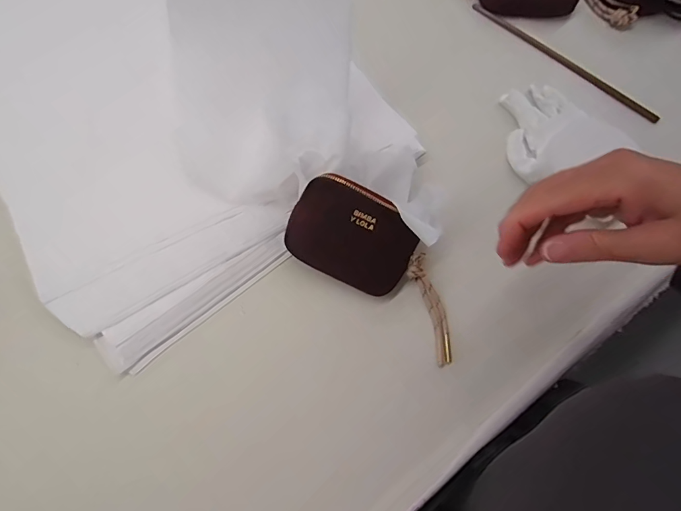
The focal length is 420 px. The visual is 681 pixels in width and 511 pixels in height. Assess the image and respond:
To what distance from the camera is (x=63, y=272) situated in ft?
1.24

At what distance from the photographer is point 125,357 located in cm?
36.0

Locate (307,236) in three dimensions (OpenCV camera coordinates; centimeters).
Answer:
(-2.9, -1.6, 36.4)

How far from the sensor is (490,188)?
0.45m

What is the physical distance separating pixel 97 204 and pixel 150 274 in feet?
0.30

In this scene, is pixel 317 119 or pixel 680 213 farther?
pixel 317 119

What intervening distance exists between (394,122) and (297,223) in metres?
0.17

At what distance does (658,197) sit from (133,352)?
1.298 ft

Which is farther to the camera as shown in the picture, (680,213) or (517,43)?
(517,43)

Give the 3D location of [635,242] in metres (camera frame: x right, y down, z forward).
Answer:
(0.172, -0.008, 0.245)

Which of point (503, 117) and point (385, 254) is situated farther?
point (503, 117)

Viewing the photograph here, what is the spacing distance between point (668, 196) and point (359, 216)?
8.01 inches

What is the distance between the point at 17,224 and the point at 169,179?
14.8 centimetres

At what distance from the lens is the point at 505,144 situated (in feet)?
1.51

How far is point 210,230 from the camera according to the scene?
395mm

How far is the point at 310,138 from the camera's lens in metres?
0.34

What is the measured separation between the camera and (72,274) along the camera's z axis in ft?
1.24

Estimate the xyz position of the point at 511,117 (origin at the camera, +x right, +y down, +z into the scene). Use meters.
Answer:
(0.189, -0.152, 0.464)

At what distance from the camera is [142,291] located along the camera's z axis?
380 mm

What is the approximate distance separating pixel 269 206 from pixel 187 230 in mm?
82

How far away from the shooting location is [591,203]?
250 mm

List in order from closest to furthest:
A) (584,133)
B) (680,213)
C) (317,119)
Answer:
(680,213)
(317,119)
(584,133)

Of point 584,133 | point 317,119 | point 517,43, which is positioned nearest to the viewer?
point 317,119
